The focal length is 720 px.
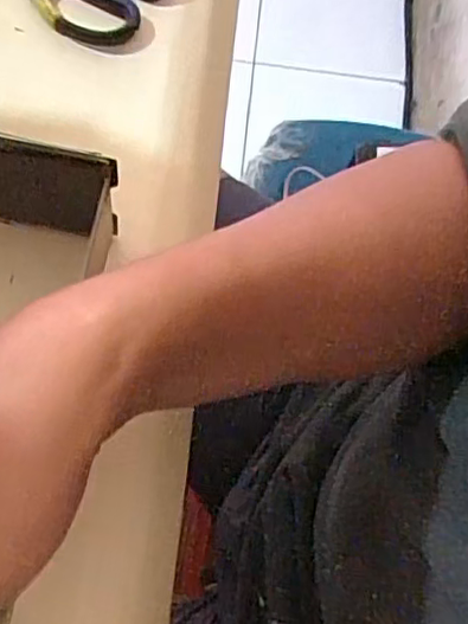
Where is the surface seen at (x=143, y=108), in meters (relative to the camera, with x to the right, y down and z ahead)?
(-0.048, -0.104, 0.363)

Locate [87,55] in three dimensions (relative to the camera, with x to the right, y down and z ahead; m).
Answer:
(-0.080, -0.137, 0.375)

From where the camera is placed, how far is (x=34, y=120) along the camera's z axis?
0.35 m

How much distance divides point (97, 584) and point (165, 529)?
38 millimetres

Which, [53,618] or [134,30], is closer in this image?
[53,618]

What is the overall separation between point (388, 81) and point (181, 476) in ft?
4.30

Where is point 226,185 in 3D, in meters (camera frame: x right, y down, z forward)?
(-0.009, -0.102, 0.584)

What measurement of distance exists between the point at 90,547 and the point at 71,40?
26.0cm

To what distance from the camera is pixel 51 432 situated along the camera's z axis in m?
0.19

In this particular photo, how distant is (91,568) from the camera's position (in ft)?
1.00

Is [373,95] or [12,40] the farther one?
[373,95]

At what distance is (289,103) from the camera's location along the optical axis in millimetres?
1502

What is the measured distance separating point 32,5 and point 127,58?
0.06 metres

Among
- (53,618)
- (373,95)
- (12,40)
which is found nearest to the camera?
(53,618)

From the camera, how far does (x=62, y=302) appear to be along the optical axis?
0.21 meters

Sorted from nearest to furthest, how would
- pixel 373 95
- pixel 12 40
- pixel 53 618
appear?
pixel 53 618
pixel 12 40
pixel 373 95

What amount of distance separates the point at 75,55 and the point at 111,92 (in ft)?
0.11

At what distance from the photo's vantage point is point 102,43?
1.235 feet

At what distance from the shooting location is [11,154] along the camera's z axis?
0.924 feet

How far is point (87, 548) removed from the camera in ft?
1.00

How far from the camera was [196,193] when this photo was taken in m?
0.37

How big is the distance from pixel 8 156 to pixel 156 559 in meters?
0.19
